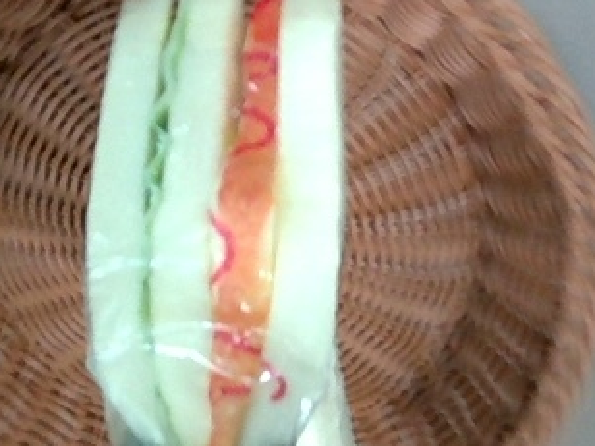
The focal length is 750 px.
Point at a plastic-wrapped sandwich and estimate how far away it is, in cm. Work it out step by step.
Pixel: (217, 186)
Edges: (87, 273), (338, 266)
Size in the image = sqrt((338 - 87)**2 + (273 - 266)**2) = 251 px
Actual size ~ 4.1 cm
Depth = focal length * actual size / size in the image = 750 * 4.1 / 251 = 12.3 cm
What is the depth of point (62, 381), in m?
0.330
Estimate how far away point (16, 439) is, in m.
0.314
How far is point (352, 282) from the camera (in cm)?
30.5
